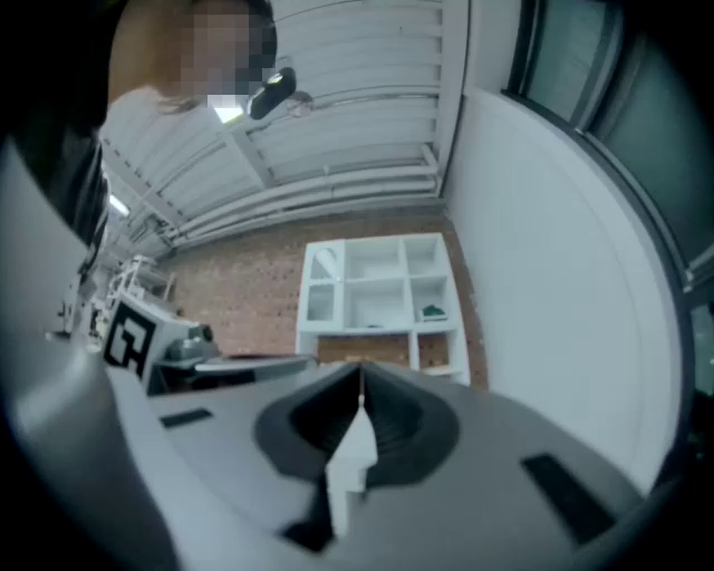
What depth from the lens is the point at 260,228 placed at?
1.88m

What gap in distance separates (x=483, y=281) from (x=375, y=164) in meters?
1.54

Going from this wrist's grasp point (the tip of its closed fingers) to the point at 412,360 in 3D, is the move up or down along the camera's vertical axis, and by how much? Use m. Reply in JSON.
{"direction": "down", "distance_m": 0.429}

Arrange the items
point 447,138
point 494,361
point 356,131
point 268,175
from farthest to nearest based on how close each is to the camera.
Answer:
1. point 268,175
2. point 356,131
3. point 447,138
4. point 494,361

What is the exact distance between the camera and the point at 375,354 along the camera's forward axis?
1.16m

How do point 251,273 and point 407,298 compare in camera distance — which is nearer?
point 407,298

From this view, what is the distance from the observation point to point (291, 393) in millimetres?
62

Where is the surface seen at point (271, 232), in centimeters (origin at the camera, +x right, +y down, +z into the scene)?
(-103.7, -57.3, 180.7)

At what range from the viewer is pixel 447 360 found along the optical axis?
1.07 meters

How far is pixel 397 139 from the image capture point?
132.1 cm

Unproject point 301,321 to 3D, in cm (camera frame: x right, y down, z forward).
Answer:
(-36.2, 25.4, 100.3)

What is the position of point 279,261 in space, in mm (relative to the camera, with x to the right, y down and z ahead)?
(-820, -201, 1614)

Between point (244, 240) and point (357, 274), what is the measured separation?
158.0cm

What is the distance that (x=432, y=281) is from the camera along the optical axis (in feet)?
3.54

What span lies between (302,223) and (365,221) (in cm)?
70.6

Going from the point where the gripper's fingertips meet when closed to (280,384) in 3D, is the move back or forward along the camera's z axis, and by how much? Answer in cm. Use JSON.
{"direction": "back", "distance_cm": 3.6}

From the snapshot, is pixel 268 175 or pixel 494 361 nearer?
pixel 494 361

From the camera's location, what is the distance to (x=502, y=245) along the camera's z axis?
83.4 cm

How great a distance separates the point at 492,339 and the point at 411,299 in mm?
687

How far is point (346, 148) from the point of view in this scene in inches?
55.68

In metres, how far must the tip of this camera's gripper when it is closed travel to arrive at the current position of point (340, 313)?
0.89

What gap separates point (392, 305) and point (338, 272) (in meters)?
0.46

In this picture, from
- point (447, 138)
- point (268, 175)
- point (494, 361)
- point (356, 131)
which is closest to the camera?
point (494, 361)

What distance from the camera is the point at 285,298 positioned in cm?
144.0

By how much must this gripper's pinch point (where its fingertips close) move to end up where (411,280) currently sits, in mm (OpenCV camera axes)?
(340, -57, 959)

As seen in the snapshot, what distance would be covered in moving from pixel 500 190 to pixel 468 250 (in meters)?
0.60

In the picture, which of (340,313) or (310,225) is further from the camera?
(310,225)
